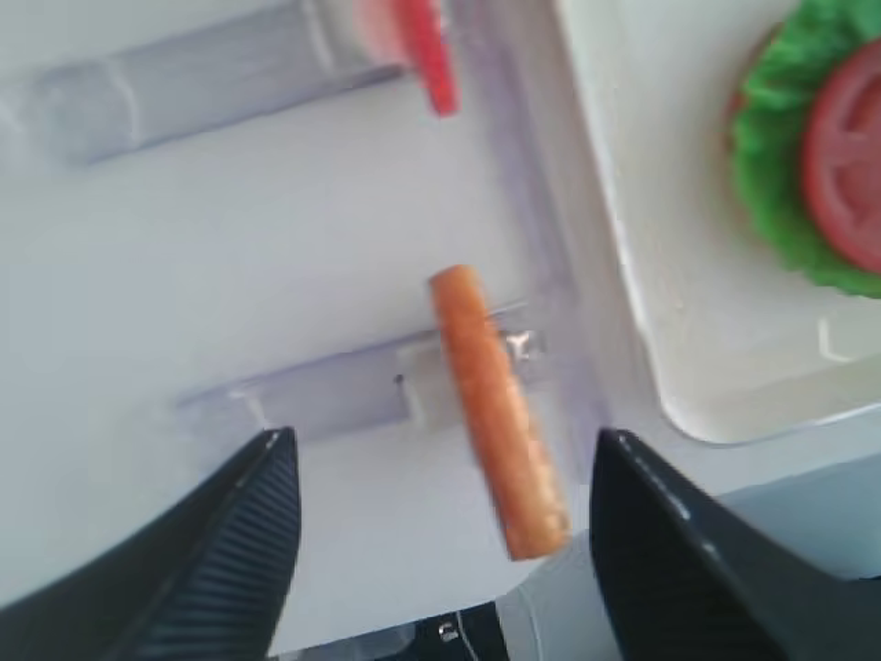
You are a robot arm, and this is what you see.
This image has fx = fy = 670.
- Looking down from my wrist, is the ruffled green lettuce @ <821, 35> off to my left? (yes/no)
- No.
- Is it a move to the right to line the TCP up with the tomato slice @ <843, 138>? (yes/no)
- Yes.
